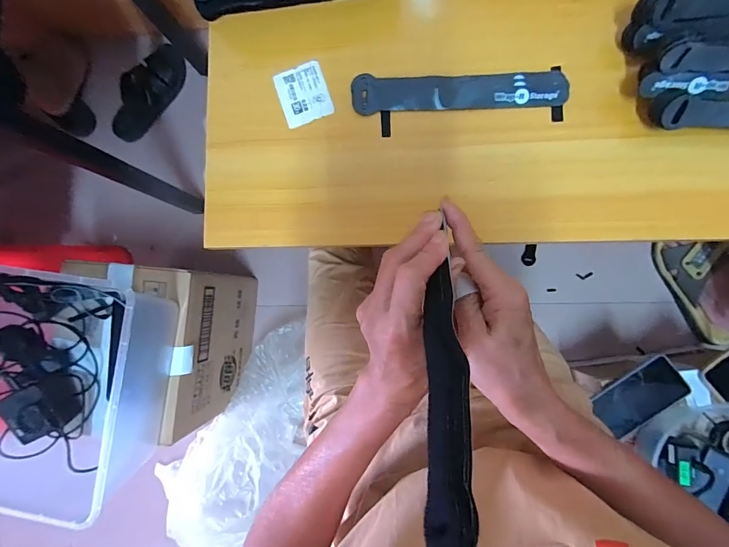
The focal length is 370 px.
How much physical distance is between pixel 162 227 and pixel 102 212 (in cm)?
14.1

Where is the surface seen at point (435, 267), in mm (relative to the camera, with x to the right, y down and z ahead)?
(43, -4, 225)

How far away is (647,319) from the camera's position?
2.580 feet

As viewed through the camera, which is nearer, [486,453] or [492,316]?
[492,316]

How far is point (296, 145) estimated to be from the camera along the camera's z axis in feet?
1.21

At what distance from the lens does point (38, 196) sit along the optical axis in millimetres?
1052

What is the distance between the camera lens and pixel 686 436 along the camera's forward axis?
0.62m

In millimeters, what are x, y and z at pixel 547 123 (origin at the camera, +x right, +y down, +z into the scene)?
(172, -141, 350)

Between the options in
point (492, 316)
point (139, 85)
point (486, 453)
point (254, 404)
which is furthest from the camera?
point (139, 85)

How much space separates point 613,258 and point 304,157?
0.74 meters

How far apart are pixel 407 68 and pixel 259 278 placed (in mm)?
635

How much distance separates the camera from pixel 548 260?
2.695 ft

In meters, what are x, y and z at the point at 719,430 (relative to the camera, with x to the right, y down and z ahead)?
(0.571, 0.253, 0.600)

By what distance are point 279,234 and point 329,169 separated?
0.265ft

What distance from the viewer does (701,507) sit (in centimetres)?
26.5

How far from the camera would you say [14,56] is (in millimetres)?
828

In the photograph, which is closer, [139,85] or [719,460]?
[719,460]

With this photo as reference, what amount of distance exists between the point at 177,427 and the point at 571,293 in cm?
80.9

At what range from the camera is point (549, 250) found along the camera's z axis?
0.82 meters

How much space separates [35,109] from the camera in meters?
0.88

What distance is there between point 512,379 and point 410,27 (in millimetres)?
337

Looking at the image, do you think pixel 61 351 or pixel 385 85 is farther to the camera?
pixel 61 351

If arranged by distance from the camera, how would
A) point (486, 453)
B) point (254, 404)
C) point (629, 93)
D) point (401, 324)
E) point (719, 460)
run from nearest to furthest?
1. point (401, 324)
2. point (486, 453)
3. point (629, 93)
4. point (719, 460)
5. point (254, 404)
